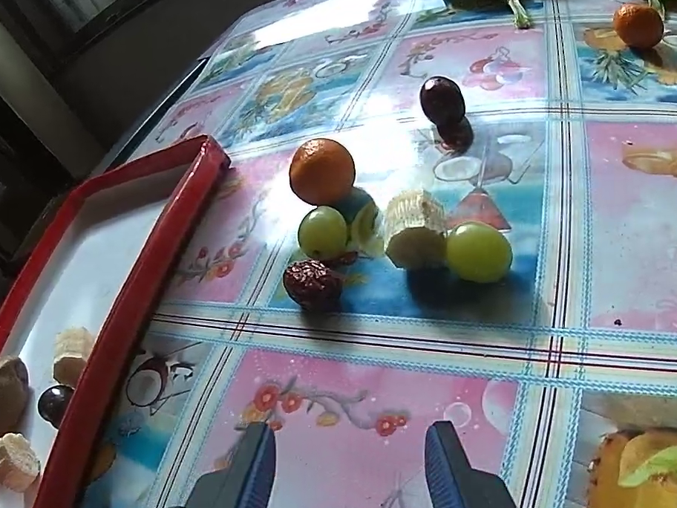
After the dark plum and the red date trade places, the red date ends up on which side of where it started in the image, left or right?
right
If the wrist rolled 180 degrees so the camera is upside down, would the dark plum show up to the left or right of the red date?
left
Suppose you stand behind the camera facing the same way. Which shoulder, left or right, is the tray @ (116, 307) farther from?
right
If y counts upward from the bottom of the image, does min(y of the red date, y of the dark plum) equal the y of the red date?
yes
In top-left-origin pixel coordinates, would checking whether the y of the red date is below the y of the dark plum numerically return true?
no
